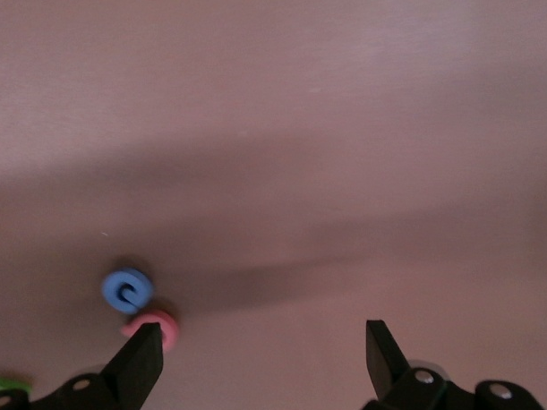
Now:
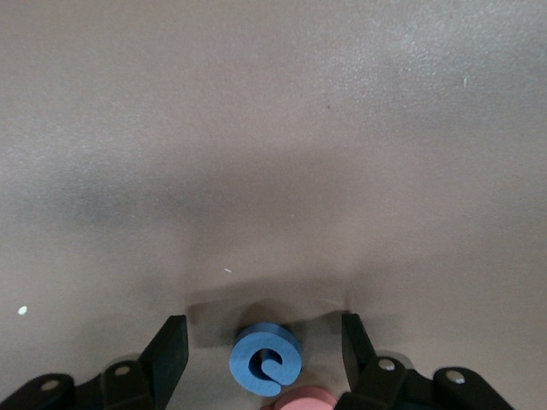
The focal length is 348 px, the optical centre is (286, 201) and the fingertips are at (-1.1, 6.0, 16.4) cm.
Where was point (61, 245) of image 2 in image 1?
out of view
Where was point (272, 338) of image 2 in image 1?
[130, 277]
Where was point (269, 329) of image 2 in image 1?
[129, 271]
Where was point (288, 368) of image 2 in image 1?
[139, 296]
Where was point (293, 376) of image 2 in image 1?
[142, 301]
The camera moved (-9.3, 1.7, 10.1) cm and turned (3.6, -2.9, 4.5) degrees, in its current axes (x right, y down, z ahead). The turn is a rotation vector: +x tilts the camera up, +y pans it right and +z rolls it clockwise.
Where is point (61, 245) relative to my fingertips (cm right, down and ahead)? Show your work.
Same point in image 1: out of view, so can't triangulate
Estimated depth ≈ 15.2 cm
Right of the camera ≈ -10.0 cm
Down from the camera ≈ 2.0 cm
Offset = (right, down, depth) − fingertips = (-10.0, 2.0, 15.2) − (-1.1, 6.0, 16.4) = (-8.9, -4.0, -1.2) cm
If I closed now, would that point be between the fingertips? no
